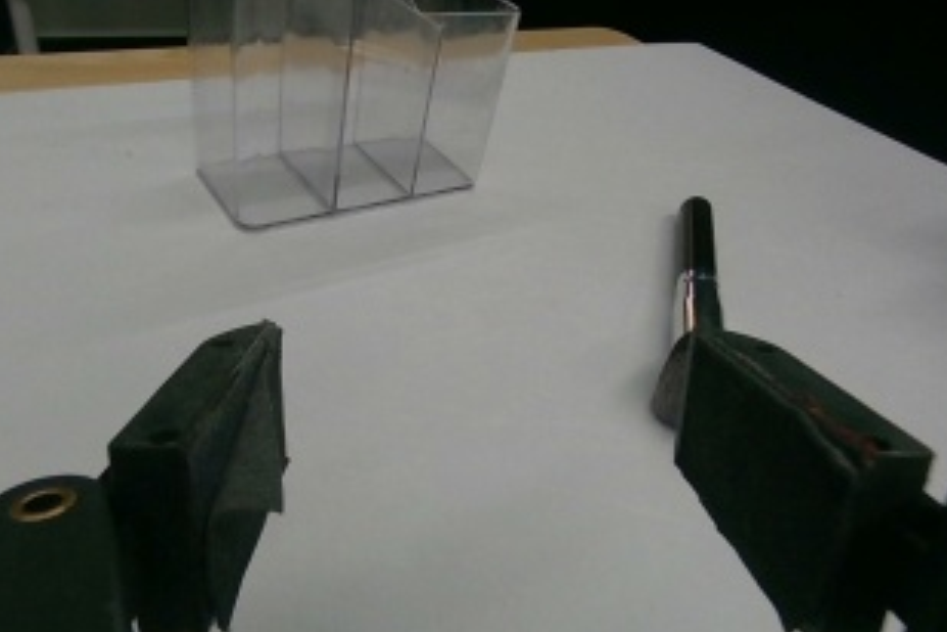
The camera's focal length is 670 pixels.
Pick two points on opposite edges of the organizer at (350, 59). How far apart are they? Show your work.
Actual span ~ 13.2 cm
Opposite edges: (194, 99), (498, 99)
Span in pixels = 498 - 194 = 304 px
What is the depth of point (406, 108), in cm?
27.9
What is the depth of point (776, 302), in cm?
31.1
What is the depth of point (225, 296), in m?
0.245
